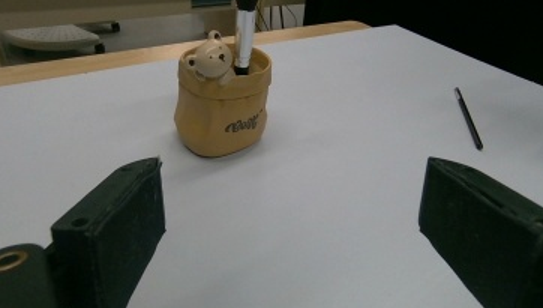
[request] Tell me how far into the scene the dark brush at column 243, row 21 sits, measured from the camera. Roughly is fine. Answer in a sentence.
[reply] The range from the camera to the dark brush at column 243, row 21 is 23 centimeters.
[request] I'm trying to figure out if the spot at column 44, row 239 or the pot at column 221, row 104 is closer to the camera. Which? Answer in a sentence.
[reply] Between the spot at column 44, row 239 and the pot at column 221, row 104, the one more in the foreground is the spot at column 44, row 239.
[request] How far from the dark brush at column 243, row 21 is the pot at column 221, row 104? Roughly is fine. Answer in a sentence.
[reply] The straight-line distance between the pot at column 221, row 104 and the dark brush at column 243, row 21 is 7 centimeters.
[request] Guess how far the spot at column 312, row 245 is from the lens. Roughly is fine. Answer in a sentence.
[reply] From the lens, the spot at column 312, row 245 is about 23 centimeters away.
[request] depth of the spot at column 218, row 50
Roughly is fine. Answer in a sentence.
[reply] From the lens, the spot at column 218, row 50 is about 23 centimeters away.
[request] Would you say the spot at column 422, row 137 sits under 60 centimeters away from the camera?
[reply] yes
